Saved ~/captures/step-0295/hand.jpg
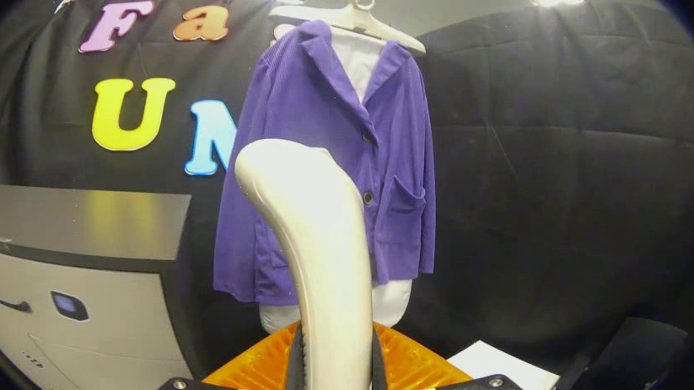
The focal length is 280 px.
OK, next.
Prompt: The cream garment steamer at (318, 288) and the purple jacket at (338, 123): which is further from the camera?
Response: the purple jacket

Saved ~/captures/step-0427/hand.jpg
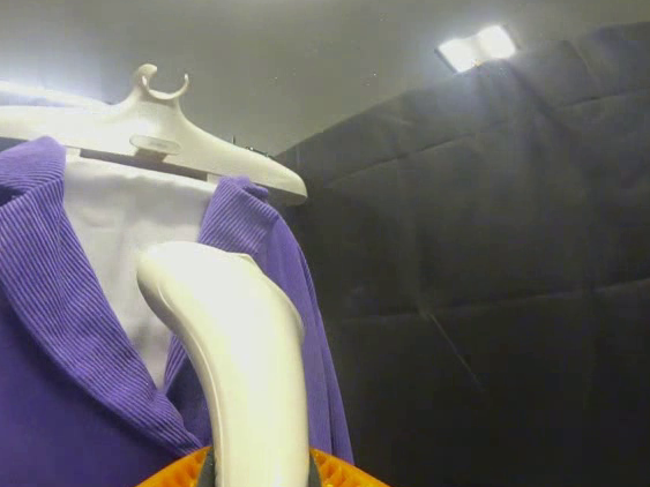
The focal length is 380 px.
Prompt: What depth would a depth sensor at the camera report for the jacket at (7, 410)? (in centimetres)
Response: 13.7 cm

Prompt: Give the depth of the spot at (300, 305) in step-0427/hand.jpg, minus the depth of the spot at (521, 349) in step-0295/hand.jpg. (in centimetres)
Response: -30.3 cm

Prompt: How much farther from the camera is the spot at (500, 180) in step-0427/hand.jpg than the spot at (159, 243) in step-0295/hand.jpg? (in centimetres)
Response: 44.7 cm

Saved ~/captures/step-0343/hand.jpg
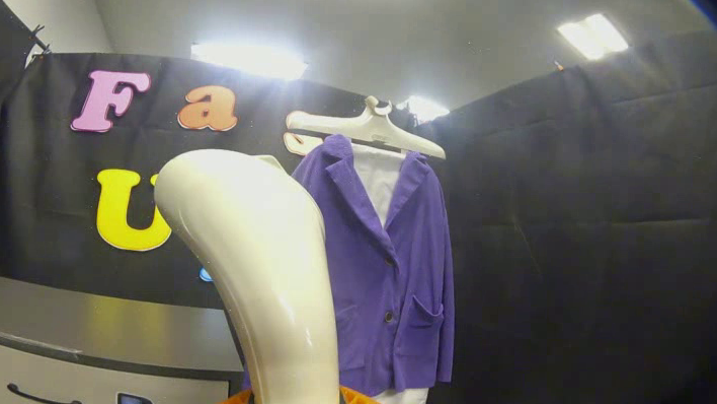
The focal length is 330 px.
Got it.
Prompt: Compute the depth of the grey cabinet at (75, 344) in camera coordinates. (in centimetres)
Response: 24.2 cm

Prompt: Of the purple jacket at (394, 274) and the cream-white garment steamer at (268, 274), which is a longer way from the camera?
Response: the purple jacket

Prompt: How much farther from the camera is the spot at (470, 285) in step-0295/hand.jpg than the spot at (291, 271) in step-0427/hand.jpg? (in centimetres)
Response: 51.2 cm

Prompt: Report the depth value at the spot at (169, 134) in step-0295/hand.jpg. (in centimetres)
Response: 75.4 cm

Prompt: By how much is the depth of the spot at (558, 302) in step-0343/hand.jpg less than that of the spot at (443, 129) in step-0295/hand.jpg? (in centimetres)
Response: 20.9 cm

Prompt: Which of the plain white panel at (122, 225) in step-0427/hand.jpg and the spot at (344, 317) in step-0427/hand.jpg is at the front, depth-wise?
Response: the plain white panel at (122, 225) in step-0427/hand.jpg

